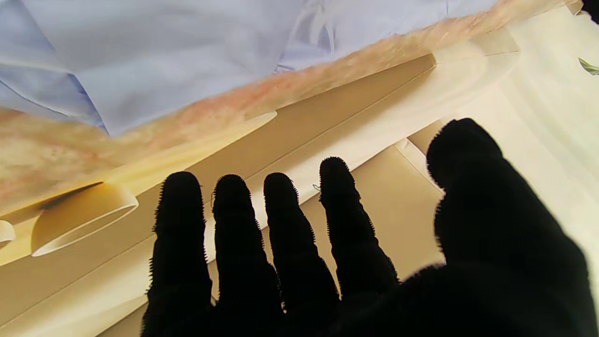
If I'm looking through this camera, how far away is the spot at 193,106, in meters?
0.302 m
Is it the spot at 90,150 or the spot at 99,197 that's closer to the camera?
the spot at 90,150
How far is it from the spot at 521,62 over to the spot at 169,221, in meters?
0.862 m
